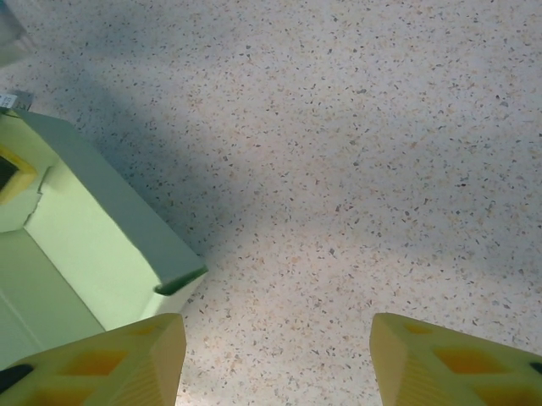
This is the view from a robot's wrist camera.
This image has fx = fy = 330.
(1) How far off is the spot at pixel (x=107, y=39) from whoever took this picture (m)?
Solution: 0.326 m.
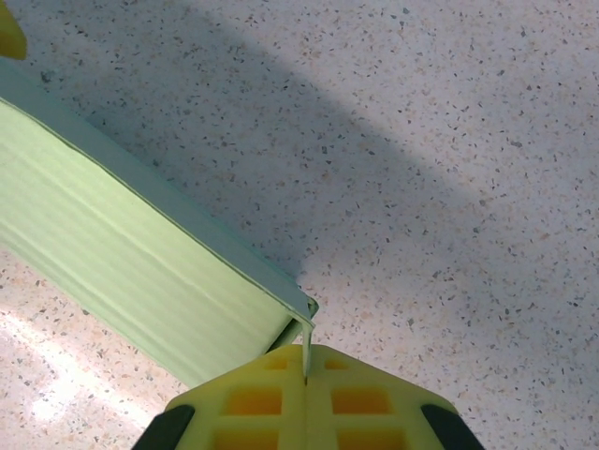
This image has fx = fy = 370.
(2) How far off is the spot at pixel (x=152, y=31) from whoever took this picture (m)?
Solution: 0.218 m.
